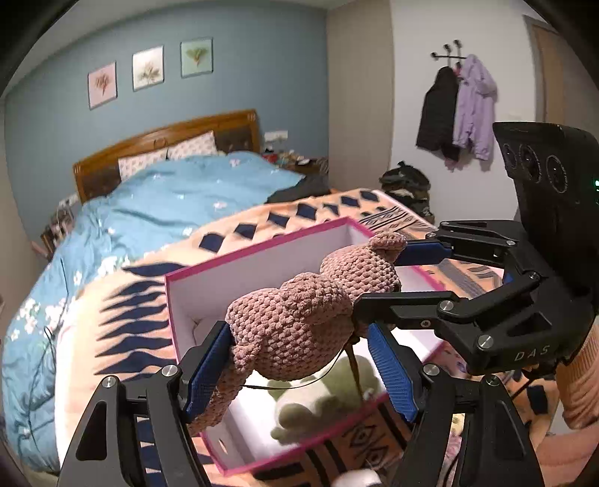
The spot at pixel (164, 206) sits 94.2 cm from the camera.
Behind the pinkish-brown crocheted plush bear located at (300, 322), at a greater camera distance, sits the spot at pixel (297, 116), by 189.2 cm.
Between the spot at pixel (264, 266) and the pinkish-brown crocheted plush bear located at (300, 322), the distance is 22.7 cm.
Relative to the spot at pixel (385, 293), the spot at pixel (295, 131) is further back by 198.0 cm.
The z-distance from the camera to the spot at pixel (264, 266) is 32.8 cm.
